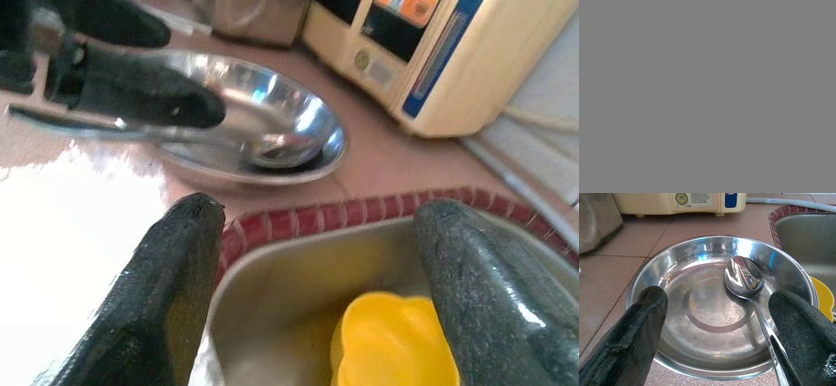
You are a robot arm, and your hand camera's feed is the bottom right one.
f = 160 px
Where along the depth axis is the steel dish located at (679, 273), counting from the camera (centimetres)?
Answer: Roughly 19.8 cm
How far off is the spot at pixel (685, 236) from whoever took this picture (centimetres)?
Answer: Roughly 27.2 cm
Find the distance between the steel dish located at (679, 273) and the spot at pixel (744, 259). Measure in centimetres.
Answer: Roughly 8.0 cm
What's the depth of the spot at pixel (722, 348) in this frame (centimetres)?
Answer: Roughly 14.2 cm
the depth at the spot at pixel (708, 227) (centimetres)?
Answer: Roughly 28.8 cm
